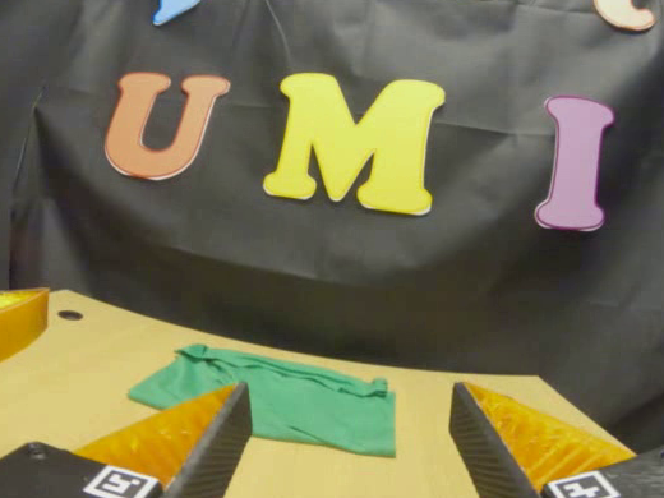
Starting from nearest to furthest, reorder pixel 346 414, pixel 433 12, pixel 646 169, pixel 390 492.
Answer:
pixel 390 492 < pixel 346 414 < pixel 646 169 < pixel 433 12

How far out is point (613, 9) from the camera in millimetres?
649

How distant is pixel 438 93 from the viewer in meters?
0.767

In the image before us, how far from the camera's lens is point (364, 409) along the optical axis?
0.586 m

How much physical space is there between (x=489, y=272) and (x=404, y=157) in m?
0.309

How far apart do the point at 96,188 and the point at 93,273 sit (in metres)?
0.247

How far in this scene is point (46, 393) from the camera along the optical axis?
16.79 inches

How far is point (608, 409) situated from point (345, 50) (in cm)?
108.6

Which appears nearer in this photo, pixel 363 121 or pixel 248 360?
pixel 248 360

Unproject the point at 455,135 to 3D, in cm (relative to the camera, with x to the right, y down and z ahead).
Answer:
(24.4, -25.2, 76.1)

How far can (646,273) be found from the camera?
0.669 metres

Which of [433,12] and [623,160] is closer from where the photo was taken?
[623,160]

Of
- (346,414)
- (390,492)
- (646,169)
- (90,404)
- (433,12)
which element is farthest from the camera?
(433,12)

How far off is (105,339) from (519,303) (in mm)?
801

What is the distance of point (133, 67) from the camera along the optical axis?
89.8 cm

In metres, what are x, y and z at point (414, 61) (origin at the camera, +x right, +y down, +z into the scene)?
(0.173, -0.451, 0.781)

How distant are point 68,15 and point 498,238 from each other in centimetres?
134.2

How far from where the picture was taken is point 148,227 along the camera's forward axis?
0.874 metres

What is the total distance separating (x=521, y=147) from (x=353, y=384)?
60.1 cm

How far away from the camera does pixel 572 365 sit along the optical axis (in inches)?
28.59

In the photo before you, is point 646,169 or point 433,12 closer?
point 646,169

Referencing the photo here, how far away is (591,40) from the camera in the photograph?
0.684 meters

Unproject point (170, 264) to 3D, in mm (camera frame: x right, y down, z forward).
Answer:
(-366, 47, 882)
